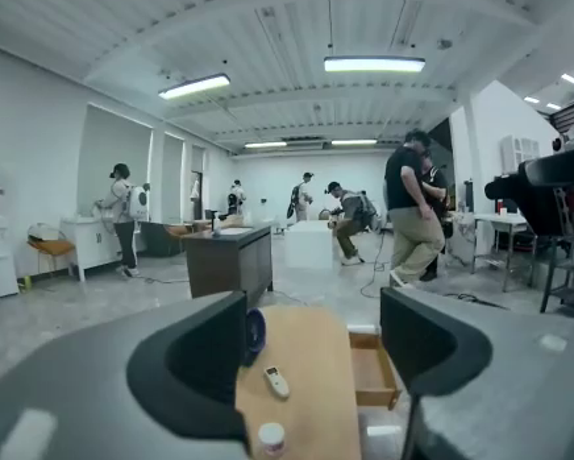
Query: does the spot at <385, 372> exceed 140 centimetres in distance from the camera
Write 1 for yes and 0 for no.
Result: 0
Query: Work out which of the spot at <462, 57> and the spot at <394, 21> is closer to the camera.
Result: spot at <394, 21>
Query: Estimate the distance that separates the spot at <473, 91> and the spot at <385, 372>. (in cm) No need to be exact. Just the number.
Result: 350
Query: Compare the depth of the spot at <141, 255> and the spot at <473, 91>. Which is farther?
Result: spot at <141, 255>
